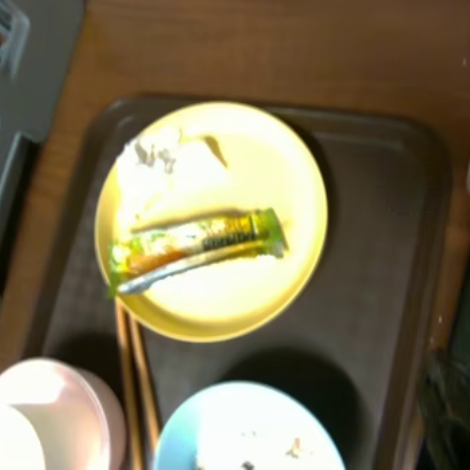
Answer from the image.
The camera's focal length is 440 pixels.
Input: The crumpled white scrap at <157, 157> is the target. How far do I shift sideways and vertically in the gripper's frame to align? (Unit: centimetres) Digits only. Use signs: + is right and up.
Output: [-3.6, -2.5]
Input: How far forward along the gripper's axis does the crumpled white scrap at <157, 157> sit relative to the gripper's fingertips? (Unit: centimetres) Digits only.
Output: 27.6
